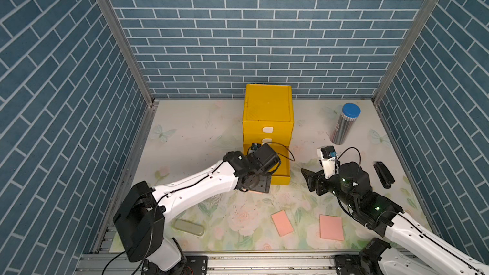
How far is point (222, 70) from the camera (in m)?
1.13
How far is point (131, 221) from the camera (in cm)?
45.3
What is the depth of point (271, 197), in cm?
91.0
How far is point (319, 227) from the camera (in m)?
0.83
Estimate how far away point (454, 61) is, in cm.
78.9
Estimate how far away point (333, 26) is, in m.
0.97
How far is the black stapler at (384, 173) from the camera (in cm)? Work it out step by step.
True size ~ 10.9 cm
Opposite edges: (377, 160), (390, 186)
Size in the image = sqrt((390 - 377)**2 + (186 - 160)**2) = 29 px
Focal length ~ 240 px
Distance from the camera = focal length * true size / size in the image = 240 * 10.9 / 29 = 90.2 cm
